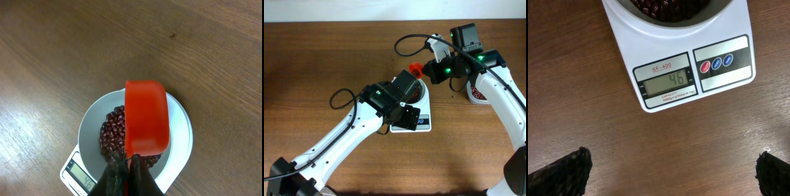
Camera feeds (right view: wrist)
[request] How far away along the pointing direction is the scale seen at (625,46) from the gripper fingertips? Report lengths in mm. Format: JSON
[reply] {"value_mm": 134}
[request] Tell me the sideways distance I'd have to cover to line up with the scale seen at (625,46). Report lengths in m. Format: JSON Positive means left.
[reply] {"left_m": 0.06}
